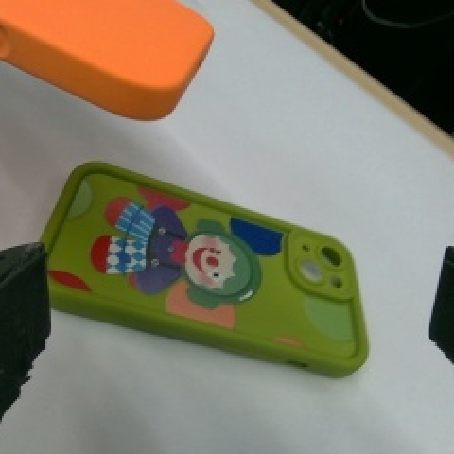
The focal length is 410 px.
**In terms of depth, which comes first from the camera: the green case located at (174, 265) or the orange case located at (116, 50)?**
It looks like the orange case is nearer.

**How long is the green case located at (174, 265), measured along its longest visible side?**
Roughly 14.9 cm.

**Distance, the green case located at (174, 265) to the orange case located at (116, 50)?**
It comes to 9.8 cm.

